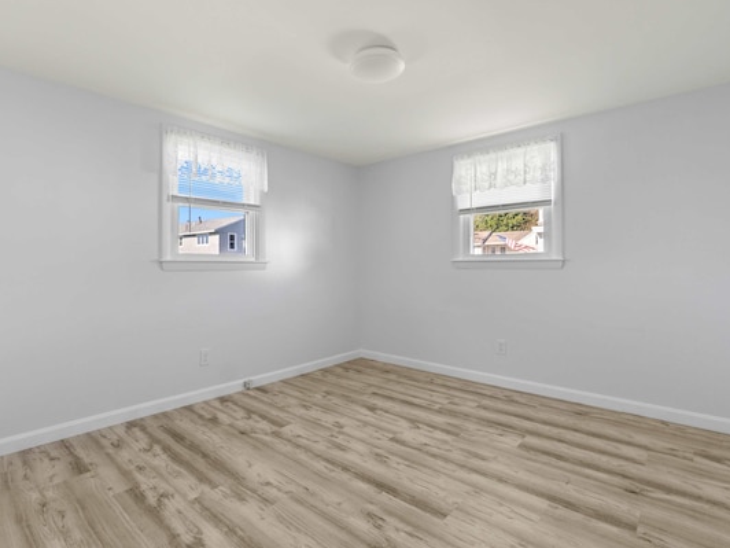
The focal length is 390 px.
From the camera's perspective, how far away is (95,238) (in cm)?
262

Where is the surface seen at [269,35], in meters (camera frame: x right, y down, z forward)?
(-0.52, -1.28, 2.04)

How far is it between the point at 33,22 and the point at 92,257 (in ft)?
4.61

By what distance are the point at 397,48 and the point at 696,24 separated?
1.50 m

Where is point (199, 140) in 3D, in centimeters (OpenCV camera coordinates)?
(-140, -112, 316)

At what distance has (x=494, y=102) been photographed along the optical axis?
3.00 metres

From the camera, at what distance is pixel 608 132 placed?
3.19 m

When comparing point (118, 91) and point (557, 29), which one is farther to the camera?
point (118, 91)

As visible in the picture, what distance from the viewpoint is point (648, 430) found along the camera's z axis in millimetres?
2818

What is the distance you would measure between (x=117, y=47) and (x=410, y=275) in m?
3.25

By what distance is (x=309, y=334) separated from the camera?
4.24m

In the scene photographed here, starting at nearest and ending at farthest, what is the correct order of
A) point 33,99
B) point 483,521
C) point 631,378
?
point 483,521 → point 33,99 → point 631,378

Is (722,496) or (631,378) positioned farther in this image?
(631,378)

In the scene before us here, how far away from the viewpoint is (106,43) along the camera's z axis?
2.04 meters

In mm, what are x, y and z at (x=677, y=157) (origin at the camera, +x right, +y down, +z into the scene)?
(2230, -840, 2938)

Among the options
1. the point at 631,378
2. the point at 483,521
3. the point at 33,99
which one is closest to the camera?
the point at 483,521

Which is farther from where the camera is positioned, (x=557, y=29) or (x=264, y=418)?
(x=264, y=418)

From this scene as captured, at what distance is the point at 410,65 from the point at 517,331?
2.48m

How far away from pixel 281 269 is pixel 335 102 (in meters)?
1.74

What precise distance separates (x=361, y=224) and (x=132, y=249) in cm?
268

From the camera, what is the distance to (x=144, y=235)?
2.89m

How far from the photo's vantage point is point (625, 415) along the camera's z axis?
3.09 metres

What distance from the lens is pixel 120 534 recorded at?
5.26ft
